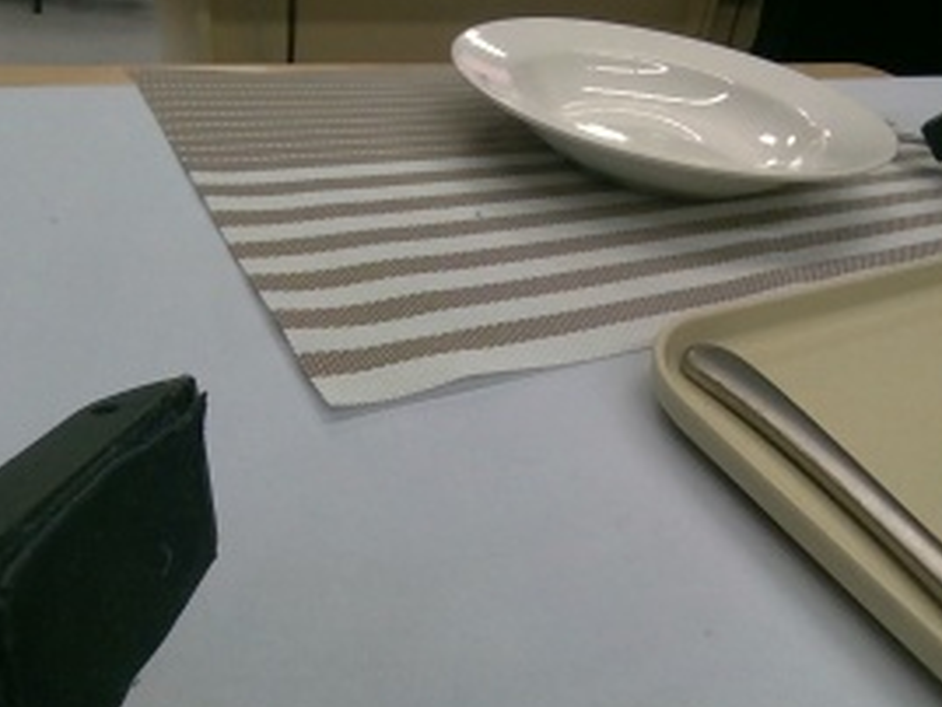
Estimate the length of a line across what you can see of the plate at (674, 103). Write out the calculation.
True span ≈ 19.3 cm
Edge pixels: (455, 67), (890, 160)
Span in the image = √((890 - 455)² + (160 - 67)²) = 445 px
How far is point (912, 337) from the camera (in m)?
0.271
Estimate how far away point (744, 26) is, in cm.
182.1
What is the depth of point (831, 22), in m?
1.498
